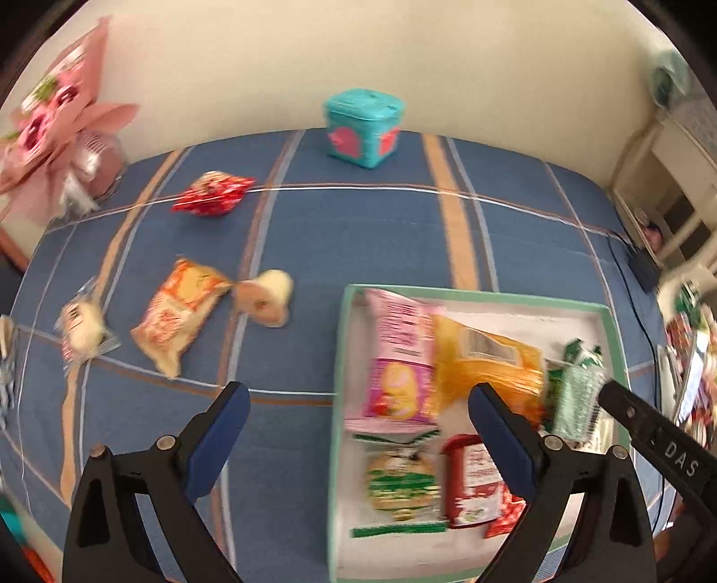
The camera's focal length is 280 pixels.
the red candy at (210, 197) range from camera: 24.0 cm
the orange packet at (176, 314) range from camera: 19.0 cm
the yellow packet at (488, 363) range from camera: 16.0 cm
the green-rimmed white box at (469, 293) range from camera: 21.1 cm
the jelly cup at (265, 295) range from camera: 20.0 cm
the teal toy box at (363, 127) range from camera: 25.9 cm
